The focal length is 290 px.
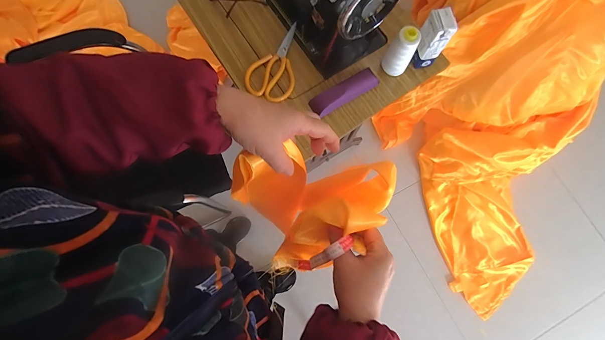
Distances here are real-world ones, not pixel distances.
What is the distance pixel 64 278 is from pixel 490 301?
1472 mm

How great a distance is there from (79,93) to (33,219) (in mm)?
124

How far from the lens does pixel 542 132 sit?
113.9 cm

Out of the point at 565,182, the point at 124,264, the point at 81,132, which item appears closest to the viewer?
the point at 124,264

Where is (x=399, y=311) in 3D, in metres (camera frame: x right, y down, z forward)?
(0.417, 0.612, 1.256)

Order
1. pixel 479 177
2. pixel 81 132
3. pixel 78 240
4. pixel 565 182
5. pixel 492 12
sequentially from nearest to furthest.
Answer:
pixel 78 240, pixel 81 132, pixel 492 12, pixel 479 177, pixel 565 182

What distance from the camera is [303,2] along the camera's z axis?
75.5cm

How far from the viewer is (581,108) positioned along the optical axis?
110.8cm

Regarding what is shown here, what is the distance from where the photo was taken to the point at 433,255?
1.27m

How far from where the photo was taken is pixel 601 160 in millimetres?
1503

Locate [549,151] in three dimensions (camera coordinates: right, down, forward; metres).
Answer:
(0.993, -0.074, 1.169)

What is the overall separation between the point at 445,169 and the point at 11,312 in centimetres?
135.9

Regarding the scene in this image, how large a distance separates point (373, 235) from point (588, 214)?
1.71m

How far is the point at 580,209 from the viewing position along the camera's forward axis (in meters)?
1.45

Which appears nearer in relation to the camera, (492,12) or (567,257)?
(492,12)

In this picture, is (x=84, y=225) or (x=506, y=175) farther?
(x=506, y=175)

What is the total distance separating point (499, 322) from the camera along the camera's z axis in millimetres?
1226

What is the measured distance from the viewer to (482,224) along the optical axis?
1259 millimetres

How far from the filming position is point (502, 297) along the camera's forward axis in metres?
1.22

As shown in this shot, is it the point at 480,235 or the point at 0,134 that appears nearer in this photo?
the point at 0,134

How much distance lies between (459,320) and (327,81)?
1.16m

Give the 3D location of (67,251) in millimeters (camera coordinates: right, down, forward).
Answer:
(-147, 51, 182)

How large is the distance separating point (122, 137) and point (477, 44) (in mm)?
1034
